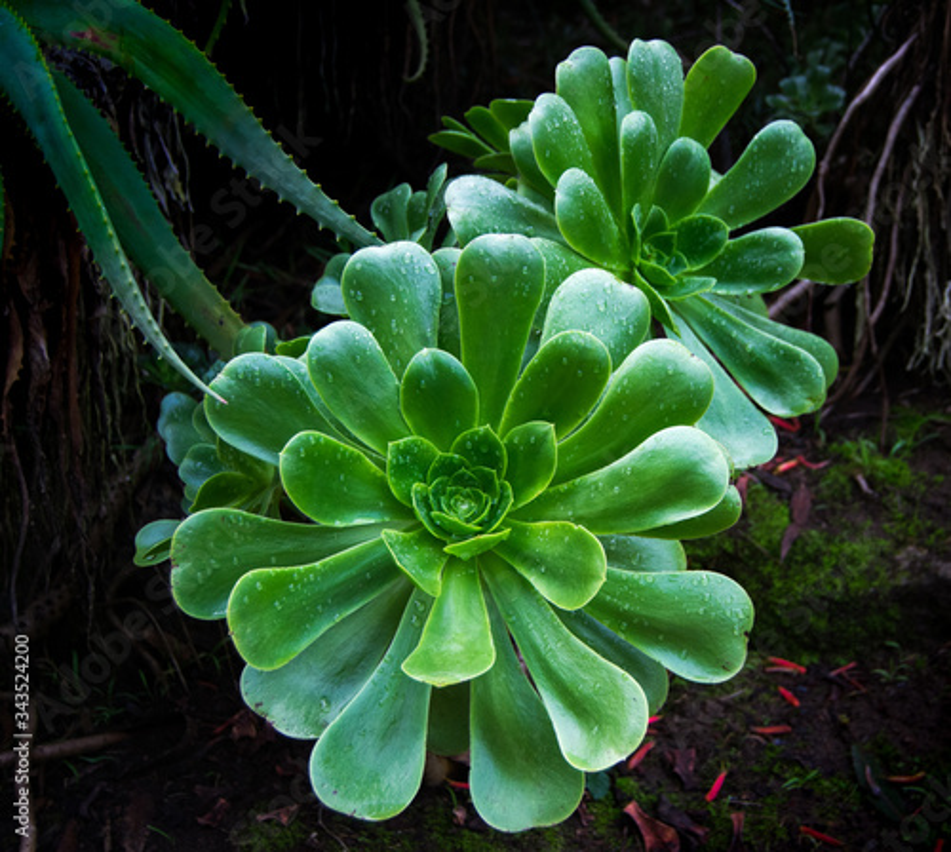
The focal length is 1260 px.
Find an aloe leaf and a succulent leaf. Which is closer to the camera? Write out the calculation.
Aloe leaf: pixel (145, 227), depth ≈ 57.9 cm
Succulent leaf: pixel (516, 750), depth ≈ 49.1 cm
Comparison: 49.1 < 57.9
Closer to the camera: succulent leaf
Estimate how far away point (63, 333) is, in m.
0.661
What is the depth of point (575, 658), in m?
0.487
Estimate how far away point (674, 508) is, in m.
0.481
